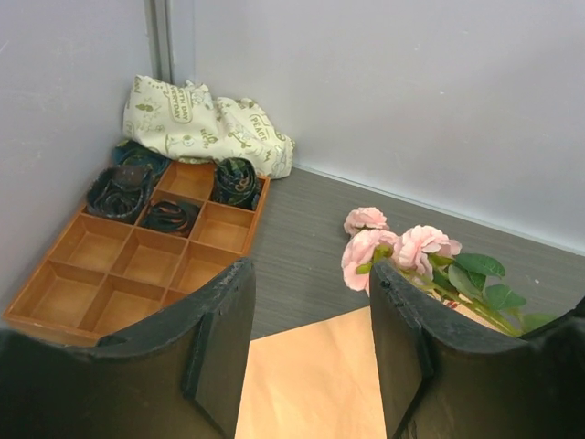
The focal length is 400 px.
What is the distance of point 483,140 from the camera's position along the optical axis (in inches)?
26.97

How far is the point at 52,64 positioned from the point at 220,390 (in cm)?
52.8

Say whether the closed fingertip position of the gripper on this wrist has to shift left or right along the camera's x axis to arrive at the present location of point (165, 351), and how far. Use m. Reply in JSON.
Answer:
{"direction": "left", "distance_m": 0.028}

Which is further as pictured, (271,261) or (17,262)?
(271,261)

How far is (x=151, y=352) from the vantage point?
6.4 cm

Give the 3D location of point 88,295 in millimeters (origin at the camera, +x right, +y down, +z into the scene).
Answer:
(-280, 105, 558)

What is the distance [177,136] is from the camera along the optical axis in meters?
0.676

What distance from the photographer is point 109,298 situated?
1.853ft

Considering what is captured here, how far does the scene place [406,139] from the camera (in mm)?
723

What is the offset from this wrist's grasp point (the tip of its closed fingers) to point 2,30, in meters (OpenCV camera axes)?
(-0.296, -0.208, 0.262)

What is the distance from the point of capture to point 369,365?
0.567 m

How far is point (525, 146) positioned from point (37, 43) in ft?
2.403

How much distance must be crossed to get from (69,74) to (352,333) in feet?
1.706

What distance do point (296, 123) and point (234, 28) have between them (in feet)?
0.640

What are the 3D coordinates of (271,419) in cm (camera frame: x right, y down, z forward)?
(-2.5, 23.8, 47.0)

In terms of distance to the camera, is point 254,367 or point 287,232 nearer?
point 254,367

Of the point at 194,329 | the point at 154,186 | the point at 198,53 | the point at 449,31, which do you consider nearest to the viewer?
the point at 194,329

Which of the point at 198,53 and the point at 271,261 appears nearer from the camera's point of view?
the point at 271,261

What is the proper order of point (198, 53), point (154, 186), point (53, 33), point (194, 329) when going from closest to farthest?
point (194, 329)
point (53, 33)
point (154, 186)
point (198, 53)

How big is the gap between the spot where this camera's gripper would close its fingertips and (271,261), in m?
0.515

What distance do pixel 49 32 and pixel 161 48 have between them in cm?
24.8

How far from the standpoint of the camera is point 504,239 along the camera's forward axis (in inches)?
30.46

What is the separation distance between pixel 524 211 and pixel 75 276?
2.632ft

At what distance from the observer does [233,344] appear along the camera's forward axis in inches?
4.36

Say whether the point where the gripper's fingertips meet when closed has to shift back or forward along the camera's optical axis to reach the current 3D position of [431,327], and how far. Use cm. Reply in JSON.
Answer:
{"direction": "back", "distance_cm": 6.9}

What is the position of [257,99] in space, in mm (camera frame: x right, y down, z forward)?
(-64, -225, 746)

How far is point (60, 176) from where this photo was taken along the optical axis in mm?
568
